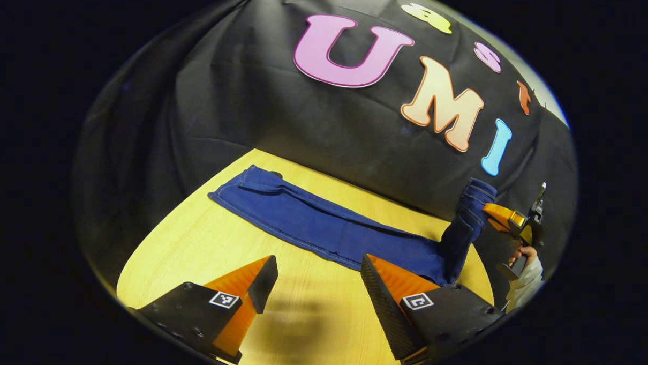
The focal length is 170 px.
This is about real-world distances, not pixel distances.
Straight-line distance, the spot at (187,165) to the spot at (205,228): 52.8 cm.
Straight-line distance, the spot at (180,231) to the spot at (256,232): 15.4 cm.
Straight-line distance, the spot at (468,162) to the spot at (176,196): 126.0 cm.
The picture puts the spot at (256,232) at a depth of 29.2 cm.
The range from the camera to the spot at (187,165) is 57.1 cm.
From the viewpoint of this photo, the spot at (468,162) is 48.1 cm away.
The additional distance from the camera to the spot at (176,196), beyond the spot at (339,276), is 31.6 cm.
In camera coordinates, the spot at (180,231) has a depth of 21.8 cm.
